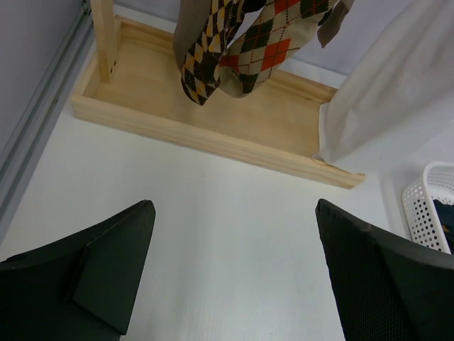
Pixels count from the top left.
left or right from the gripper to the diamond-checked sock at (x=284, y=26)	right
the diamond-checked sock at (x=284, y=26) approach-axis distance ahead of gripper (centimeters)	29
